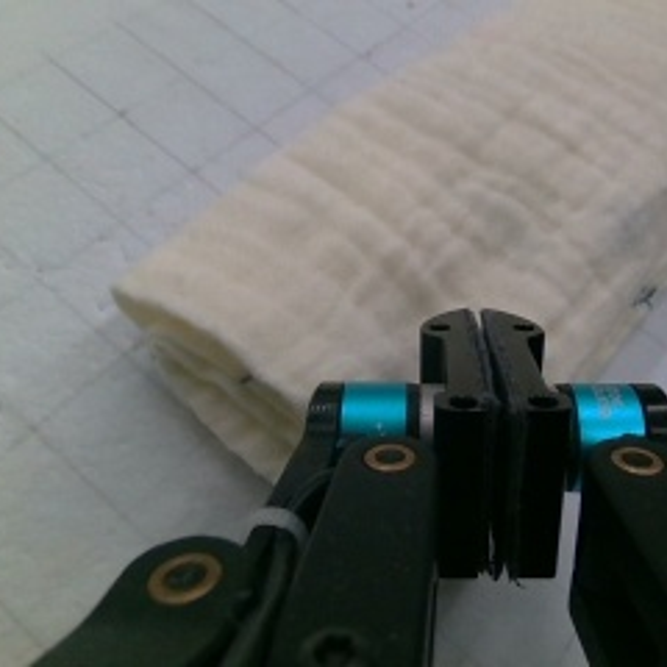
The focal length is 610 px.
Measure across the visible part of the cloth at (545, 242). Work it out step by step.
True size: about 7.6 cm
Opposite edges: (437, 57), (610, 352)
Size in the image = sqrt((610 - 437)^2 + (352 - 57)^2) = 342 px
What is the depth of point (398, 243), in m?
0.10
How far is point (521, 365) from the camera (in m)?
0.08
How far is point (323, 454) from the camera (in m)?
0.07
